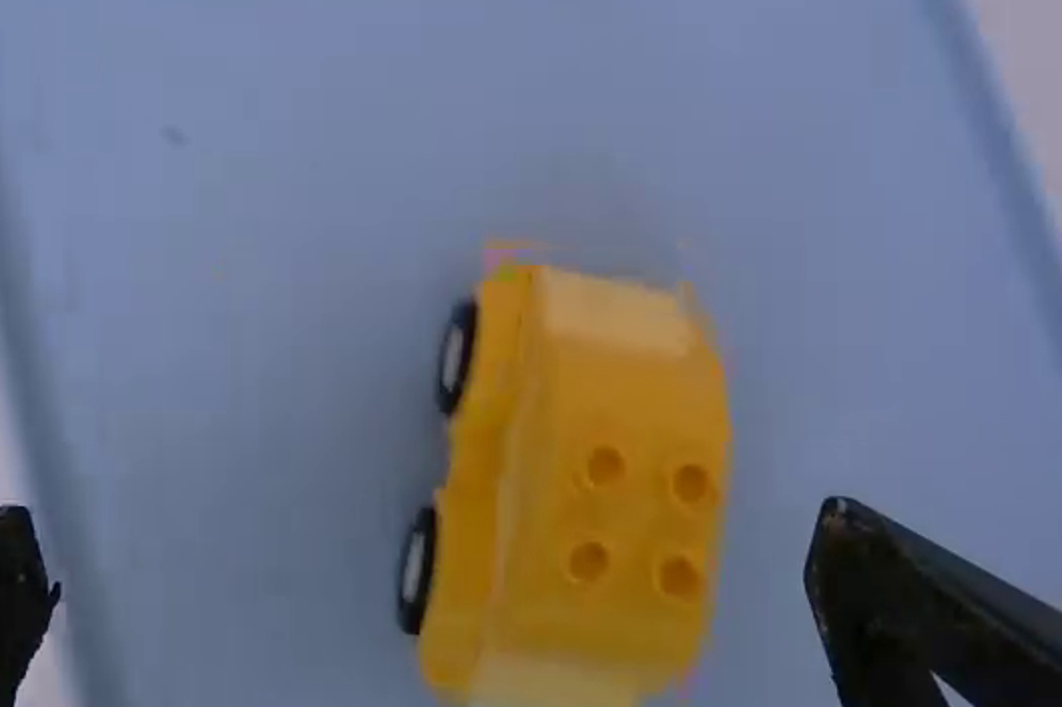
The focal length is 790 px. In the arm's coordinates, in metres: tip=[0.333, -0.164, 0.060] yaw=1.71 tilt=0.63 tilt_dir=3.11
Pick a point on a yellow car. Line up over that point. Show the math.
Yellow car: pixel (581, 493)
Going straight down, the gripper lands at: (380, 472)
Offset right in the picture: about 0.029 m
Offset up in the picture: about 0.002 m
Picture right, in the arm's axes = (cos(yaw), sin(yaw)) = (cos(1.71), sin(1.71)) = (-0.139, 0.990)
Picture up, in the arm's axes = (-sin(yaw), cos(yaw)) = (-0.990, -0.139)
Move = offset right * picture right + offset up * picture up = 0.029 * (-0.139, 0.990) + 0.002 * (-0.990, -0.139) = (-0.006, 0.028) m
Target = tip + move = (0.333, -0.164) + (-0.006, 0.028) = (0.327, -0.136) m
Length of the move = sqrt((-0.006)^2 + 0.028^2) = 0.029 m
Lined up before the move (within 0.02 m)? 0.029 >= 0.02, so no
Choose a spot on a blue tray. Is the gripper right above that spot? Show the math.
Blue tray: pixel (261, 31)
Going straight down, the gripper lands at: (380, 472)
Offset right in the picture: about -0.031 m
Offset up in the picture: about 0.111 m
Picture right, in the arm's axes = (cos(yaw), sin(yaw)) = (cos(1.71), sin(1.71)) = (-0.139, 0.990)
Picture up, in the arm's axes = (-sin(yaw), cos(yaw)) = (-0.990, -0.139)
Move = offset right * picture right + offset up * picture up = -0.031 * (-0.139, 0.990) + 0.111 * (-0.990, -0.139) = (-0.106, -0.046) m
Target = tip + move = (0.333, -0.164) + (-0.106, -0.046) = (0.227, -0.210) m
Length of the move = sqrt((-0.106)^2 + (-0.046)^2) = 0.116 m
Lined up (within 0.02 m)? 0.116 >= 0.02, so no
